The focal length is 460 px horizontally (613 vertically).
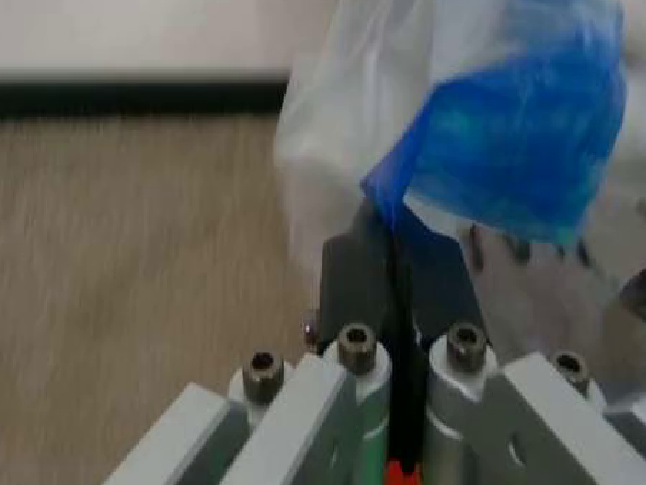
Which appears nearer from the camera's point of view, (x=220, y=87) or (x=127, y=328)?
(x=127, y=328)

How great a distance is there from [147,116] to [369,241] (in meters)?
0.520

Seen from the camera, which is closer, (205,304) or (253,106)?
(205,304)

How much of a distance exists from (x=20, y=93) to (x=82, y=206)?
12.6 centimetres

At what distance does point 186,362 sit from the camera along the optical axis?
0.445 meters

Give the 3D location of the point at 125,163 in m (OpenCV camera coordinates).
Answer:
(-0.230, -0.069, 0.548)

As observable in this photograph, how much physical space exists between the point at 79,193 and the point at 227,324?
210mm

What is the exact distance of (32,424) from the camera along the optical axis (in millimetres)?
408

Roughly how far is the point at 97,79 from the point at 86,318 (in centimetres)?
21.2

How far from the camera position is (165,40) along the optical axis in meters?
0.520

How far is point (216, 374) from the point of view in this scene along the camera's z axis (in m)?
0.443

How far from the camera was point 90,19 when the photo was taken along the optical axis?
492 millimetres

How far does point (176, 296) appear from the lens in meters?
0.475

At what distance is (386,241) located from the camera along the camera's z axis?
0.122 meters

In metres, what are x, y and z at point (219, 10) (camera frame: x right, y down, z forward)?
(-0.114, -0.191, 0.509)

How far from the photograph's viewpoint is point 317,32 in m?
0.537

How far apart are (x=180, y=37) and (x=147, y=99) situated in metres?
0.078

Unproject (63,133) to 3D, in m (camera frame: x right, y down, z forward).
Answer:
(-0.308, -0.097, 0.559)

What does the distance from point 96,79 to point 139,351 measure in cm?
24.9

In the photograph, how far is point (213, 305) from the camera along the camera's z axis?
1.561ft

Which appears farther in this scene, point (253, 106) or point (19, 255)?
point (253, 106)
